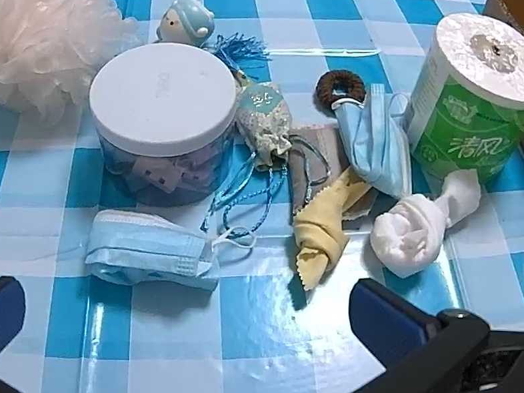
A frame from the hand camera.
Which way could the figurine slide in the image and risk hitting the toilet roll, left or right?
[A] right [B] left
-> [A] right
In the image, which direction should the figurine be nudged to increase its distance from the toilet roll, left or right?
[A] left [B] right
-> [A] left
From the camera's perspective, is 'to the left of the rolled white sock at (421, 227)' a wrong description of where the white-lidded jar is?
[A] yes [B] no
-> [B] no
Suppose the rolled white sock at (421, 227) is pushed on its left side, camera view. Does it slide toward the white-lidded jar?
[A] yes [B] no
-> [B] no
